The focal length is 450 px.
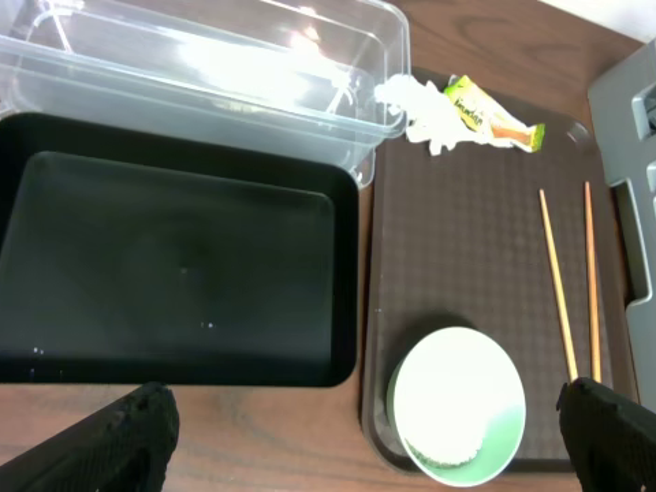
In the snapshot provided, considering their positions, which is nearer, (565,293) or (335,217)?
(335,217)

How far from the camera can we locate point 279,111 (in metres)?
0.32

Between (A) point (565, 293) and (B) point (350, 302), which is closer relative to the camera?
(B) point (350, 302)

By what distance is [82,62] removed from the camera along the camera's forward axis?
0.29 metres

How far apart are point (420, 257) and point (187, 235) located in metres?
0.21

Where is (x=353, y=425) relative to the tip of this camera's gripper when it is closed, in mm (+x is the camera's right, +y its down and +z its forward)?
(14, 115, 271)

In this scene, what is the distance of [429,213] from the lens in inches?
17.59

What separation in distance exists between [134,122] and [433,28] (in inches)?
14.75

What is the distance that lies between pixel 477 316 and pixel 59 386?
347 millimetres

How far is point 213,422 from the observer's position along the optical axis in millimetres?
341

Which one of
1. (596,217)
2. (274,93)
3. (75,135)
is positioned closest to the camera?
(75,135)

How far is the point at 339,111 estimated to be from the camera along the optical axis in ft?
1.49

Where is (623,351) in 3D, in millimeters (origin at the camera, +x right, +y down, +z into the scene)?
(325, 117, 459)

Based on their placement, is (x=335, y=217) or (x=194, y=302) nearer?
(x=194, y=302)

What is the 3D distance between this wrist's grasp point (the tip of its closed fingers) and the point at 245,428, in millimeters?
280

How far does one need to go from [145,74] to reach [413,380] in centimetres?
30.6

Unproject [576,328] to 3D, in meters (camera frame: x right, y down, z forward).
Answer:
(0.265, 0.088, 0.451)

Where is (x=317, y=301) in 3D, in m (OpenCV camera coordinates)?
(-0.008, 0.048, 0.388)

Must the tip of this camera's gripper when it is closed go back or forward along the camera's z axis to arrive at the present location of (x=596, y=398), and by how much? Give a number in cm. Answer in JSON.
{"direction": "back", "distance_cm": 1.7}

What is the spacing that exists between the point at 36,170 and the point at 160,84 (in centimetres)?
13.9

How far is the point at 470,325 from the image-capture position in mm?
419

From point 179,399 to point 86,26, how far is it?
334mm

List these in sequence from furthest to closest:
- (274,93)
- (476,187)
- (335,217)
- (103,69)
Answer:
(476,187) > (274,93) > (335,217) > (103,69)

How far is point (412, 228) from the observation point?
1.431 feet

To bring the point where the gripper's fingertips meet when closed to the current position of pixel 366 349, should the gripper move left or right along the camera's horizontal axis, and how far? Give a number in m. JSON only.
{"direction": "right", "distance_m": 0.027}

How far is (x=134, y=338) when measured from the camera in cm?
34.3

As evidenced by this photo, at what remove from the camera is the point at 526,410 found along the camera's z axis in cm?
40.7
